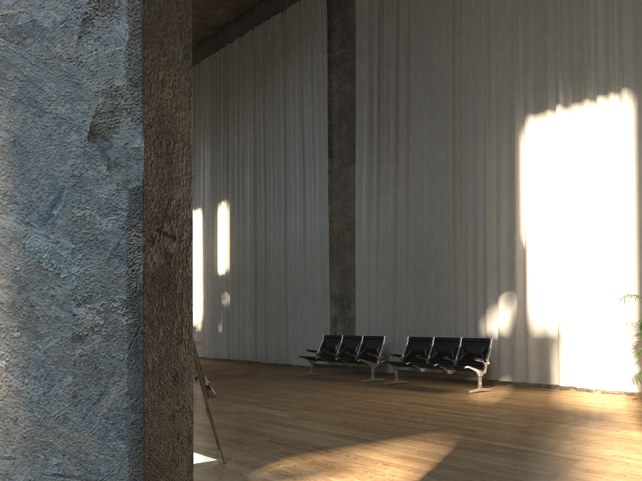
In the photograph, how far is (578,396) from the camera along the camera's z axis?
9.19 meters

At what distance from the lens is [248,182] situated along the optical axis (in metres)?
17.4

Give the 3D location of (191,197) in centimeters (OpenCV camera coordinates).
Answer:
(-28, -9, 143)

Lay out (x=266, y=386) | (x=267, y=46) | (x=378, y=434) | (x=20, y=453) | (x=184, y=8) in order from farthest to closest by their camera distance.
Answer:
1. (x=267, y=46)
2. (x=266, y=386)
3. (x=378, y=434)
4. (x=184, y=8)
5. (x=20, y=453)

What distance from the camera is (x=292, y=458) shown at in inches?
203

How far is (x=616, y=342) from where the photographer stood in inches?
367

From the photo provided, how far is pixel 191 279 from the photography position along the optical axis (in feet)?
4.62

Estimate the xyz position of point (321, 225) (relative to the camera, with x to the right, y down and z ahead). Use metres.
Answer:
(0.02, -0.32, 14.85)

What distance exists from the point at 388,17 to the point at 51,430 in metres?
13.6

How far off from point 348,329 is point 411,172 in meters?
3.68

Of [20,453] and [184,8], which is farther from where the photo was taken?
[184,8]

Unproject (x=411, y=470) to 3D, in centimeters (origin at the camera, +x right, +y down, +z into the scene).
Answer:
(67, 170, 468)

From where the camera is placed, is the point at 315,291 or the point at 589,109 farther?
the point at 315,291

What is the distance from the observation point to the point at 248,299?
17.0 meters

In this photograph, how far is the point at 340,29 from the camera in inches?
594

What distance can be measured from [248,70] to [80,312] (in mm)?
17275

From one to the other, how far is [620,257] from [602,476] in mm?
5685

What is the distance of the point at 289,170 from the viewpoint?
1598 centimetres

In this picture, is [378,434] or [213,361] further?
[213,361]

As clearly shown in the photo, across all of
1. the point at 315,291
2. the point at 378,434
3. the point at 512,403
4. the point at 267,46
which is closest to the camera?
the point at 378,434

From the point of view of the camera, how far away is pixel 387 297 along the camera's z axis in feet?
42.9

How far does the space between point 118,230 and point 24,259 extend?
17cm

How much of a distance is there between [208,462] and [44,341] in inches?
65.0
